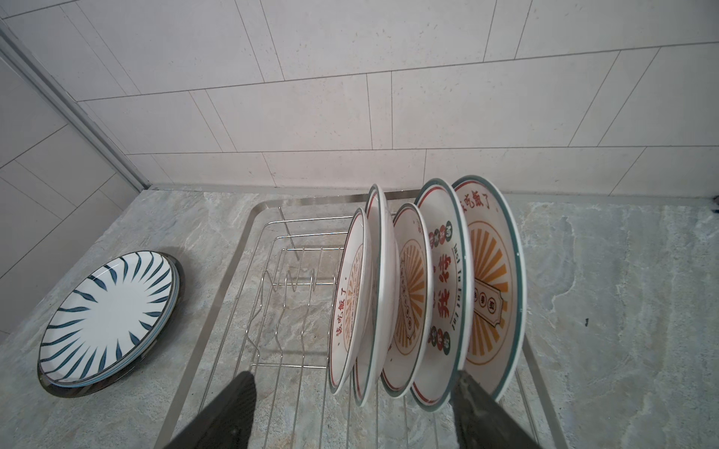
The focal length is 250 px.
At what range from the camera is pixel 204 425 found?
0.066 metres

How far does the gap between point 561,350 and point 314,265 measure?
347mm

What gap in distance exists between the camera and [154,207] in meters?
0.602

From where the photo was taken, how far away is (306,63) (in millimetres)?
389

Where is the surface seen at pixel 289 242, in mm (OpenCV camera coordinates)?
(-106, 2, 469)

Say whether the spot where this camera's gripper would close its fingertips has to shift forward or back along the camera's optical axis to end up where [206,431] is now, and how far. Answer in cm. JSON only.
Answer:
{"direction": "back", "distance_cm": 3.0}

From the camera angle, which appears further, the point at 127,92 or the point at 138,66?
the point at 127,92

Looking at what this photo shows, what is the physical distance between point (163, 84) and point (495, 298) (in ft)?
2.019

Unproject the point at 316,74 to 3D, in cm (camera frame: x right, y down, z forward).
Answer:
(-4.8, -24.8, 39.8)

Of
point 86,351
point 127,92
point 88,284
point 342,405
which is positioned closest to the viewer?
point 342,405

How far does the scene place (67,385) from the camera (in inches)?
13.43

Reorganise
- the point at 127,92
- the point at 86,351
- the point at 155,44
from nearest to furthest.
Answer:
1. the point at 86,351
2. the point at 155,44
3. the point at 127,92

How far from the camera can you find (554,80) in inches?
13.26

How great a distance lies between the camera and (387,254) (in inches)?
6.83

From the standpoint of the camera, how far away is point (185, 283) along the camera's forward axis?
1.493 ft

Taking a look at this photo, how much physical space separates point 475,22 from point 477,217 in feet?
0.831

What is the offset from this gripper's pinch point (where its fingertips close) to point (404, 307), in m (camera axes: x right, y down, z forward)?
(0.058, 0.010, 0.153)

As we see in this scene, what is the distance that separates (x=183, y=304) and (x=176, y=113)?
0.357 meters

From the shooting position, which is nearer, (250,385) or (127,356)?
(250,385)

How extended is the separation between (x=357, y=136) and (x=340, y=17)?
164 mm

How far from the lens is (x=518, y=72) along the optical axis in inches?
13.38

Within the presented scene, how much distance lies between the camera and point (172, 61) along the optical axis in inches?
16.95

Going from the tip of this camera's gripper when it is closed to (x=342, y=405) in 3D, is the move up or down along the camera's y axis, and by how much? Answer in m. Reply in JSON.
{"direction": "down", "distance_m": 0.133}

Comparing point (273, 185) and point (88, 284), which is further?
point (273, 185)

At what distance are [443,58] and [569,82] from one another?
0.551ft

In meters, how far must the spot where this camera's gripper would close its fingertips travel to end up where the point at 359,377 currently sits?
0.127

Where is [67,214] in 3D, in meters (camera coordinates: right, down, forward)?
(-0.621, -0.060, 0.560)
